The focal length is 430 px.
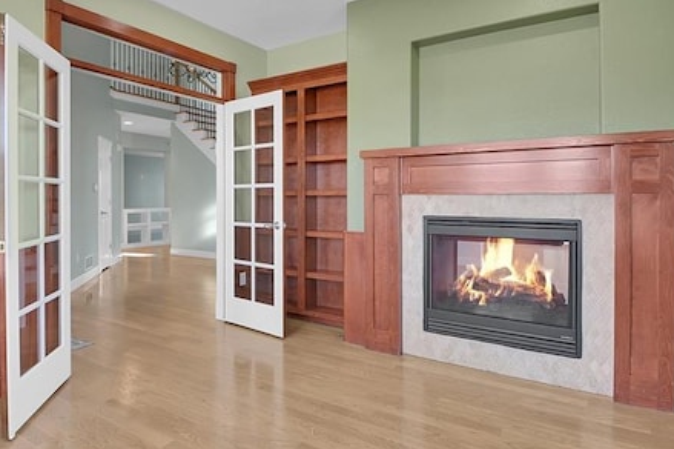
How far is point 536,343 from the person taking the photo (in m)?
2.99

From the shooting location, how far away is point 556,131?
10.1ft

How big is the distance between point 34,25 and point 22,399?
2.29 meters

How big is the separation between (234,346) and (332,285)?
4.14ft

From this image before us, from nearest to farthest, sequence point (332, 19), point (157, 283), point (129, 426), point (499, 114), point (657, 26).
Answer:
point (129, 426), point (657, 26), point (499, 114), point (332, 19), point (157, 283)

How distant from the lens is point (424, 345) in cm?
336

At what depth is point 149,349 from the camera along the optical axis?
132 inches

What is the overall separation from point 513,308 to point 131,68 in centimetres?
687

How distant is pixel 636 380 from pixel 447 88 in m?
2.25

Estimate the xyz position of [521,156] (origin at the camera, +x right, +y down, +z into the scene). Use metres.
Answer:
(1.19, -0.46, 2.93)

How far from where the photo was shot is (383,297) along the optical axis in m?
3.46

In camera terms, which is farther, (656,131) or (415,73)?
(415,73)

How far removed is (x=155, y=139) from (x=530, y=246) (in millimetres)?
9470

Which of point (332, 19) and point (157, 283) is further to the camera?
point (157, 283)

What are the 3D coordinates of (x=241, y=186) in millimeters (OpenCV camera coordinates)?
(-912, -361, 4017)

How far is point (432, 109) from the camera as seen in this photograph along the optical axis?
137 inches

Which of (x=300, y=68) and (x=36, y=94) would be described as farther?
(x=300, y=68)

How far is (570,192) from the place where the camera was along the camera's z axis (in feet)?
9.22

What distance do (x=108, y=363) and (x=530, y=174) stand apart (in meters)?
3.20

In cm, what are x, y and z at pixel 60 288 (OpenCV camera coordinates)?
(-181, 41, 270)

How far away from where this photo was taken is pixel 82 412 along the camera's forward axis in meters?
2.35

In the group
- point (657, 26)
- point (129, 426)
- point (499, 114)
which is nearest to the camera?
point (129, 426)

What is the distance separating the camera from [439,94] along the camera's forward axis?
3444 mm
